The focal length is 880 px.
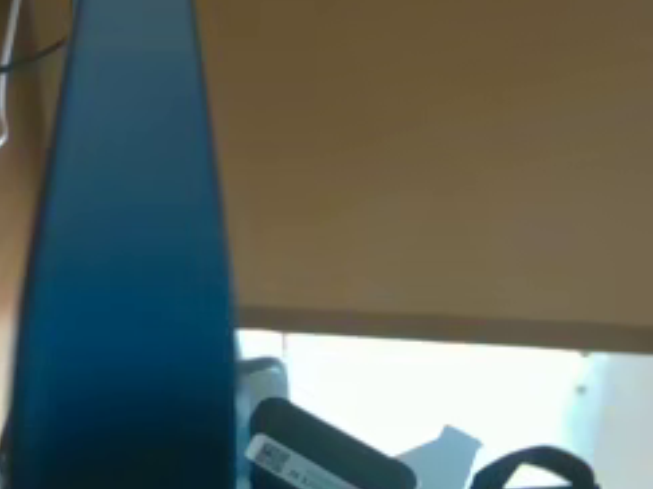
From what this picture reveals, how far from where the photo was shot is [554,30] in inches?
34.80

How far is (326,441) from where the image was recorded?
8.77 inches

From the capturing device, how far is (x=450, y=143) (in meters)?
0.943

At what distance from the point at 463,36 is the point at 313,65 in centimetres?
14.9

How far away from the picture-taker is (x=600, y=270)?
40.00 inches

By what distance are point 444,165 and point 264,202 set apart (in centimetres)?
19.6

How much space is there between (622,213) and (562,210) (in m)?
0.058

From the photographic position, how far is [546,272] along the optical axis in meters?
1.019

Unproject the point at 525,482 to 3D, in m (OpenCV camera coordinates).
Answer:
(0.064, 0.079, 0.323)

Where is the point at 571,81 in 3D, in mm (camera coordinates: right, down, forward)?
(234, -162, 909)

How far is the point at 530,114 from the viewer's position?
3.040 feet

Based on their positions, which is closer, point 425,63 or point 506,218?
point 425,63

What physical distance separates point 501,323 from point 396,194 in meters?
0.194

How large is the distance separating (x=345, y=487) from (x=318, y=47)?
0.725 metres

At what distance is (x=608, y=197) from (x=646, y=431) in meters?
2.418

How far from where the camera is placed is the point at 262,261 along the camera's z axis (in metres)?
1.021

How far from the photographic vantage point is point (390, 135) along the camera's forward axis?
0.940m

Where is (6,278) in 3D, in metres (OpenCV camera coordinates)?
(-0.316, 0.035, 0.832)

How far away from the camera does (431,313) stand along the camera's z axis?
1046 mm
